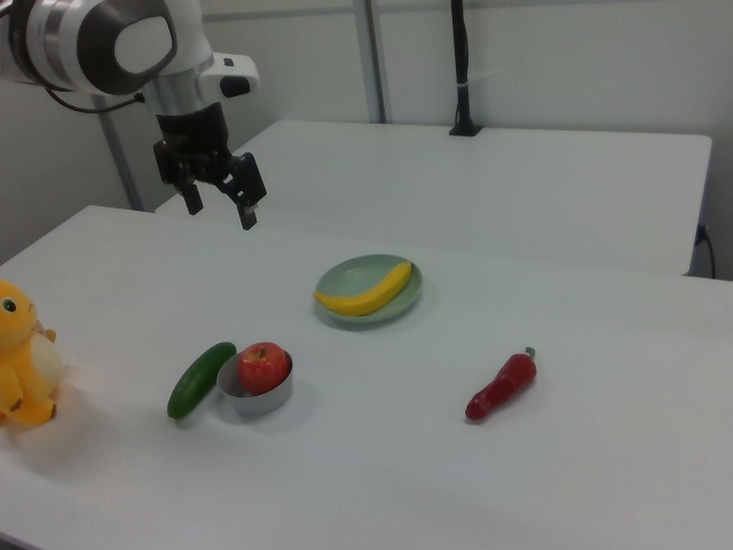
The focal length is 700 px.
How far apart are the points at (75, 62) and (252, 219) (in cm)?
29.3
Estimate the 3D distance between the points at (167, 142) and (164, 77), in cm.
9.3
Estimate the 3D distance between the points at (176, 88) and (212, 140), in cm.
7.7
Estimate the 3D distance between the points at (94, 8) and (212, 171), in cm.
24.4
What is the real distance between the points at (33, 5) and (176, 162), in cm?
26.9
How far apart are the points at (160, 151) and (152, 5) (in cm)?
23.0
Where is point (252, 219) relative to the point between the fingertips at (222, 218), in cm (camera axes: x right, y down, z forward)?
4.5, 0.4, -3.7
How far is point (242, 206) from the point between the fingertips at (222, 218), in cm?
6.1
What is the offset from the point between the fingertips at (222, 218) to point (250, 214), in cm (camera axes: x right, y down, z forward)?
4.3, -0.1, -4.3
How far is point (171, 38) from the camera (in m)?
0.697
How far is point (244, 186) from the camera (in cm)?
83.1
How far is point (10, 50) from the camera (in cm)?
68.2
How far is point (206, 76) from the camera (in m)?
0.761
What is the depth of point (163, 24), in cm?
68.4
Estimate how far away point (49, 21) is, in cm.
65.1
